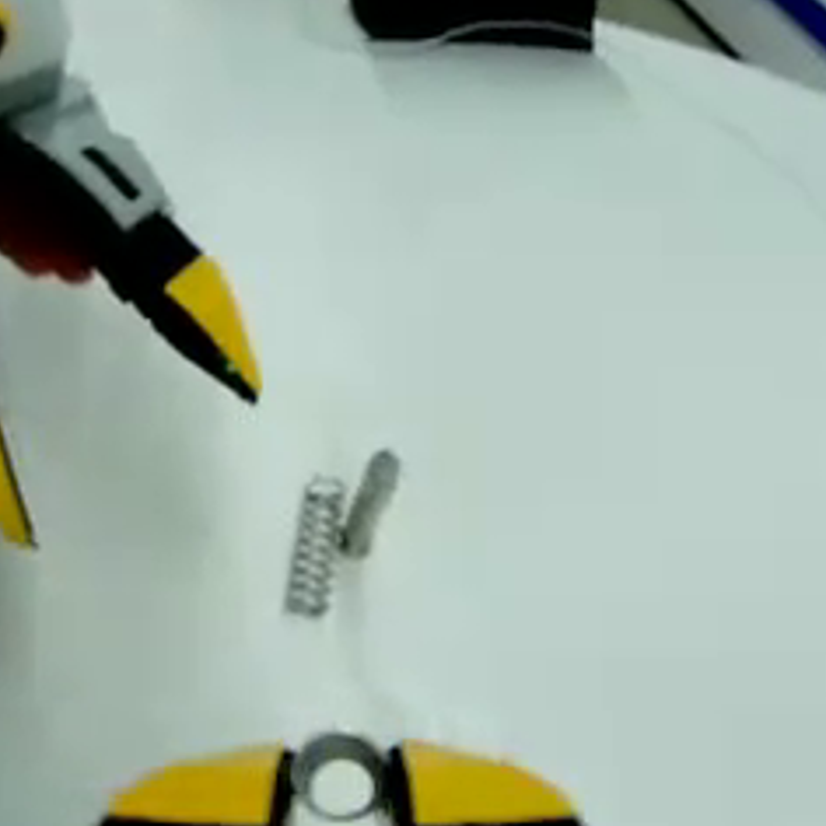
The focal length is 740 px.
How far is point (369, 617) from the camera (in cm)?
26.5
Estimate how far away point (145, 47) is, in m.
0.480
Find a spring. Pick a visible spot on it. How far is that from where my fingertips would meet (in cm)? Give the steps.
Where the fingertips would meet: at (366, 737), depth ≈ 12.5 cm
Spring: at (313, 558), depth ≈ 27.0 cm
Forward = object depth - fingertip depth = 27.0 - 12.5 = 14.5 cm
Right of the fingertips ≈ -1.6 cm
Down from the fingertips ≈ -0.3 cm
Straight-line distance = sqrt(forward^2 + right^2 + down^2) = sqrt(14.5^2 + (-1.6)^2 + (-0.3)^2) = 14.6 cm
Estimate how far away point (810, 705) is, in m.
0.266
